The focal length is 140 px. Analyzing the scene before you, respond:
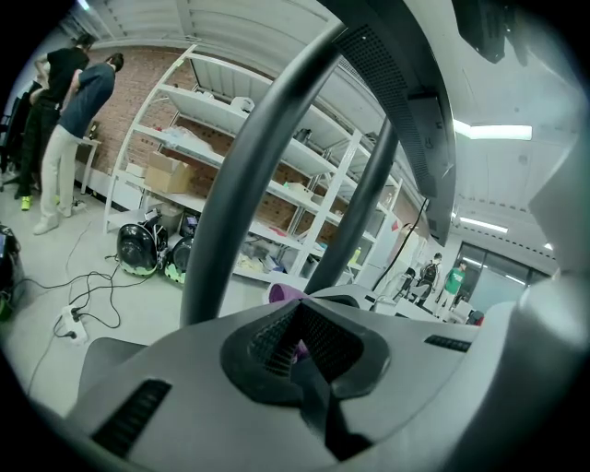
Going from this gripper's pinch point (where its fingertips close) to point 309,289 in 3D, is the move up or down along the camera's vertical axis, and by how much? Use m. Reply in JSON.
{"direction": "down", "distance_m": 0.057}

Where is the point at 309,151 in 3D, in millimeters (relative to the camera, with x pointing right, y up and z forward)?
(108, 725, 1131)

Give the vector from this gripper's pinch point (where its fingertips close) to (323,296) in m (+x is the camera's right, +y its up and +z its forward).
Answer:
(0.033, -0.045, 0.096)

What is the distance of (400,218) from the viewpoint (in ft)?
9.290

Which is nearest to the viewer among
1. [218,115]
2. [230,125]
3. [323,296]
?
[323,296]

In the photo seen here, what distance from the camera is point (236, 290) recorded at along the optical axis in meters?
1.163

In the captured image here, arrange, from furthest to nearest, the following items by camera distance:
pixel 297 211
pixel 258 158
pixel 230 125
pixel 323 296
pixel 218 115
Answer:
pixel 297 211
pixel 230 125
pixel 218 115
pixel 323 296
pixel 258 158

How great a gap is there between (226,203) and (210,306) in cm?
11.6

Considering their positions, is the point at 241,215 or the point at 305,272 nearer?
the point at 241,215

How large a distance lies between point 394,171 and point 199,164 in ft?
10.384

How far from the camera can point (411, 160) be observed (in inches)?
7.45

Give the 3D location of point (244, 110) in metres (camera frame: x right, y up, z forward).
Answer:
(-0.471, 1.114, 0.975)

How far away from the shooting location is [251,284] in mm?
1376

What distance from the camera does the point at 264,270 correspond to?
1.398 metres

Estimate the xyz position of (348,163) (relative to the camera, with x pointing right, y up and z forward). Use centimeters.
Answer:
(51.6, 71.1, 128.8)

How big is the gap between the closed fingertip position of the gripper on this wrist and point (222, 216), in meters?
0.102

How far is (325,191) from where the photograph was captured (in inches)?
76.74

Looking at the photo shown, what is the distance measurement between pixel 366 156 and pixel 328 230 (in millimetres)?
1178

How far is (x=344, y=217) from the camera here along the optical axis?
0.254m

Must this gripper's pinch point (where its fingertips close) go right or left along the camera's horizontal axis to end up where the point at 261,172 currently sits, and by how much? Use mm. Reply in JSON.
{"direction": "left", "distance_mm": 40}

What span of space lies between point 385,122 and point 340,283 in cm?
180.6

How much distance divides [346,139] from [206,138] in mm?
1594

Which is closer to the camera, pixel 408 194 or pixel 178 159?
pixel 178 159

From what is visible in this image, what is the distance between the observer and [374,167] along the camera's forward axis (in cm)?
22.9

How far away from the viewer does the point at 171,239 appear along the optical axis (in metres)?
1.021

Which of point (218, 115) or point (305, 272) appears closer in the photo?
point (218, 115)

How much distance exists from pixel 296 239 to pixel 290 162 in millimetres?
934
